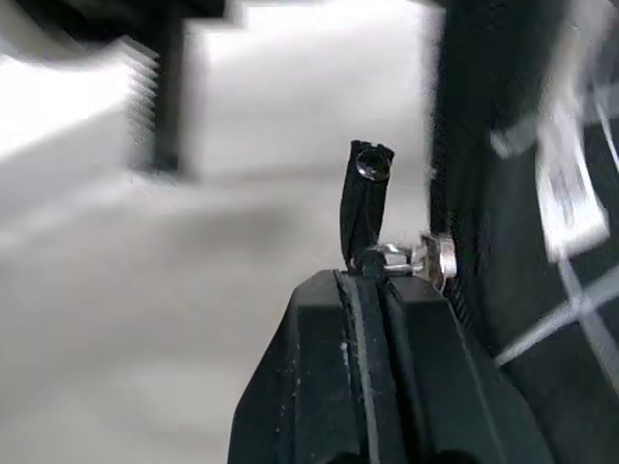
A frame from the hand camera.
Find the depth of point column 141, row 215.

24.4 centimeters.

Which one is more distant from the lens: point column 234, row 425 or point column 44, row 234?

Point column 44, row 234.

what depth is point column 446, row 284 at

9.8 centimeters.

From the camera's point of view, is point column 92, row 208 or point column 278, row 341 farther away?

Point column 92, row 208.

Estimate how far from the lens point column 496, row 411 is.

6.2 centimeters.

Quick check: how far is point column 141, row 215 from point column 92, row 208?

3.1 centimeters.

